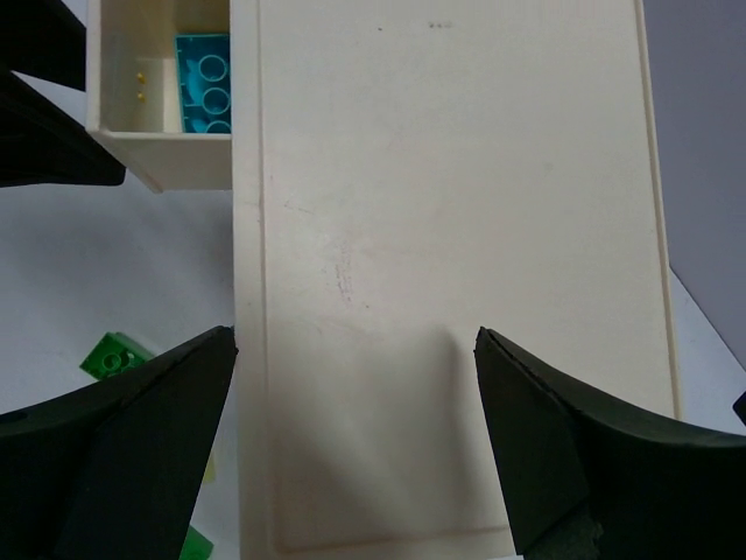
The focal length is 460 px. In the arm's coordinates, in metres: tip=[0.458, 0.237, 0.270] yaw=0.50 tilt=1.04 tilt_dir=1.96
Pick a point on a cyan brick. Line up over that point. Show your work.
Cyan brick: pixel (208, 82)
Where the gripper would land: (349, 338)
Offset right in the picture ≈ -0.061 m
Offset up in the picture ≈ 0.114 m
Picture right, in the arm's axes = (cos(yaw), sin(yaw)) = (cos(0.50), sin(0.50)) = (0.878, 0.479)
Picture up, in the arm's axes = (-sin(yaw), cos(yaw)) = (-0.479, 0.878)
Move = offset right × picture right + offset up × picture up = -0.061 × (0.878, 0.479) + 0.114 × (-0.479, 0.878) = (-0.108, 0.071) m
Goal = tip + move = (0.458, 0.237) + (-0.108, 0.071) = (0.350, 0.308) m
Length of the move = √((-0.108)² + 0.071²) = 0.129 m
Lined up already (within 0.02 m)? 0.129 ≥ 0.02, so no
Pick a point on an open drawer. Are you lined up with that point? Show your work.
Open drawer: pixel (163, 158)
Where the gripper would land: (349, 338)
Offset right in the picture ≈ -0.072 m
Offset up in the picture ≈ 0.069 m
Picture right, in the arm's axes = (cos(yaw), sin(yaw)) = (cos(0.50), sin(0.50)) = (0.878, 0.479)
Picture up, in the arm's axes = (-sin(yaw), cos(yaw)) = (-0.479, 0.878)
Move = offset right × picture right + offset up × picture up = -0.072 × (0.878, 0.479) + 0.069 × (-0.479, 0.878) = (-0.096, 0.026) m
Goal = tip + move = (0.458, 0.237) + (-0.096, 0.026) = (0.362, 0.263) m
Length of the move = √((-0.096)² + 0.026²) = 0.099 m
Lined up (within 0.02 m)? 0.099 ≥ 0.02, so no
